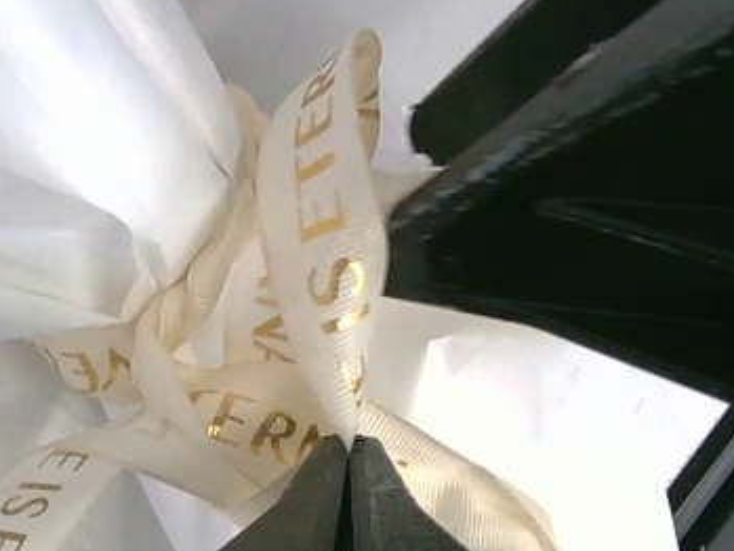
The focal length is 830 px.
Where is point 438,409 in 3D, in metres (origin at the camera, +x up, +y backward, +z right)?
(-0.032, -0.193, 0.017)

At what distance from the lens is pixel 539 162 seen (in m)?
0.12

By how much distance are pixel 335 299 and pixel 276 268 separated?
0.01 meters

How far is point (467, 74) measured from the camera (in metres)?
0.15

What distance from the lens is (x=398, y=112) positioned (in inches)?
8.68

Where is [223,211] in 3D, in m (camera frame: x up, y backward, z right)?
(0.011, -0.153, -0.026)

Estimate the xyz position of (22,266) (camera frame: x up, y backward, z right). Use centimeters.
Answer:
(0.1, -13.1, -5.5)

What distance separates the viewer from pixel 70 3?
12.0 cm

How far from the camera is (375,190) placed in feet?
0.42

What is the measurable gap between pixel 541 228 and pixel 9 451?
132 millimetres

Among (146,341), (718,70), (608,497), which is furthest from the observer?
(608,497)

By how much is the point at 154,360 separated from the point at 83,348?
2.1 cm

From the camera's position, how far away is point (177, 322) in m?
0.15

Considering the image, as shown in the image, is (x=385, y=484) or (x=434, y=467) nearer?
(x=385, y=484)

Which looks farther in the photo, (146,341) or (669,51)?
(146,341)

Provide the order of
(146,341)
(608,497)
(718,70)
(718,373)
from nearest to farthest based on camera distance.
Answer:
(718,70) → (718,373) → (146,341) → (608,497)

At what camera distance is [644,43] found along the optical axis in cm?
10.3

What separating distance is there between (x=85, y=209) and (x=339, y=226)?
4.1cm

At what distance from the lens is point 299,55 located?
8.07 inches

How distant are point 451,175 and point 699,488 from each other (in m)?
0.24

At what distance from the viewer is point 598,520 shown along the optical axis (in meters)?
0.22

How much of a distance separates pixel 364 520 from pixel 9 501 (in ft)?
0.26

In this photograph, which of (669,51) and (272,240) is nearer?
(669,51)
